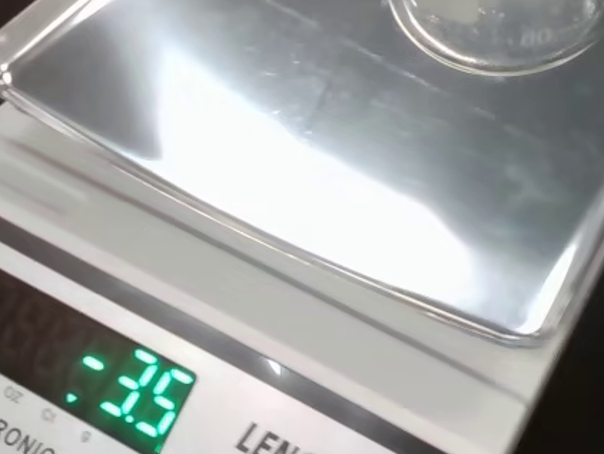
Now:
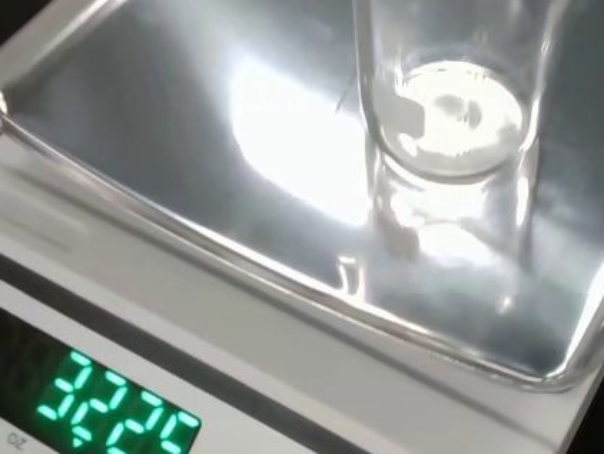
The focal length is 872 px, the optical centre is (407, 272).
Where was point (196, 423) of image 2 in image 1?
[190, 379]
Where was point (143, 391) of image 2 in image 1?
[138, 349]
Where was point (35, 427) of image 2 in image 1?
[31, 382]
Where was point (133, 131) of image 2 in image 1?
[133, 105]
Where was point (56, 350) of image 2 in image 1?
[53, 309]
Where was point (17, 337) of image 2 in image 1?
[15, 297]
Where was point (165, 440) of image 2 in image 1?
[158, 395]
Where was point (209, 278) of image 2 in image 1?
[204, 245]
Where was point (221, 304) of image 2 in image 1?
[215, 269]
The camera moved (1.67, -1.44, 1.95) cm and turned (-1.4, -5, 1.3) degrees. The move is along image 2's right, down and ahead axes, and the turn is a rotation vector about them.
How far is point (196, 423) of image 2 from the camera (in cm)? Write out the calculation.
Match in image 1: (190, 379)
Lens distortion: small
Without the rotation = (190, 379) rotated by (1.4, 5, -1.3) degrees = (272, 360)
Disparity in x = 272 - 196 = 76 px
Pixels from centre = 272 - 407 = -135 px
Depth = (focal length · move right - pixels from centre · move ahead) / disparity = (872 · 1.67 - (-135) · 1.95) / 76 = (1456.24 - (-263.25)) / 76 = 1719.49 / 76 = 22.6 cm
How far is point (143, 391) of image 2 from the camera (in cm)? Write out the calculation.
Match in image 1: (138, 349)
Lens distortion: small
Without the rotation = (138, 349) rotated by (1.4, 5, -1.3) degrees = (221, 331)
Disparity in x = 221 - 143 = 78 px
Pixels from centre = 221 - 407 = -186 px
Depth = (focal length · move right - pixels from centre · move ahead) / disparity = (872 · 1.67 - (-186) · 1.95) / 78 = (1456.24 - (-362.7)) / 78 = 1818.94 / 78 = 23.3 cm
